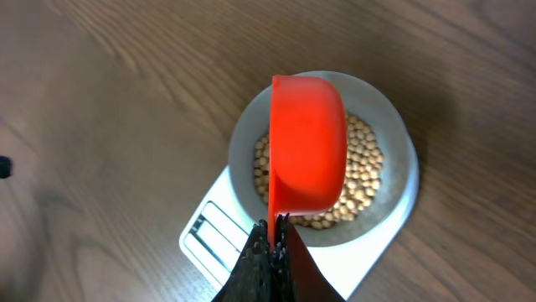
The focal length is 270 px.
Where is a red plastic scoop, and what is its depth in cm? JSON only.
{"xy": [307, 122], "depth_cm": 9.7}
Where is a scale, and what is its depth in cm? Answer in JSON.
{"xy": [213, 238], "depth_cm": 26.0}
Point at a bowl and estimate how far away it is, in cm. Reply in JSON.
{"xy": [367, 104], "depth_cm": 18.8}
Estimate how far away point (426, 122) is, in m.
0.238
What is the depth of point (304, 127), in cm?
9.6
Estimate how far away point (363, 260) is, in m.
0.212
